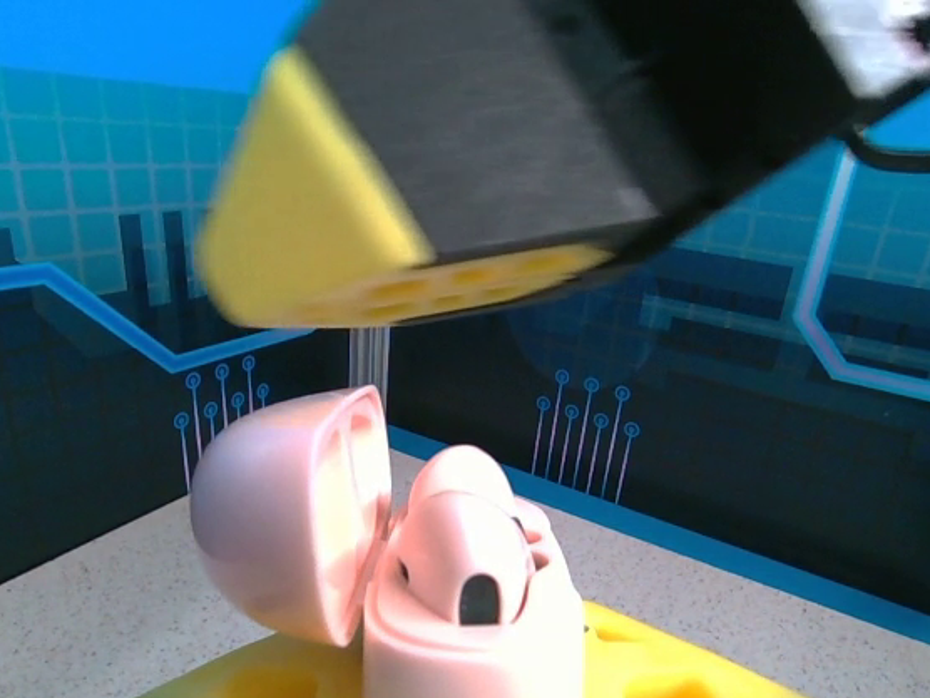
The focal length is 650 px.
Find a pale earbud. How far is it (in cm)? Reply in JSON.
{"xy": [479, 578], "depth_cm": 5.5}
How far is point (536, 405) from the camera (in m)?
0.79
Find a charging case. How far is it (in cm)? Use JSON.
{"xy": [470, 670], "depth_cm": 5.1}
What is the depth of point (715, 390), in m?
0.67
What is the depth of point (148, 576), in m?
0.57
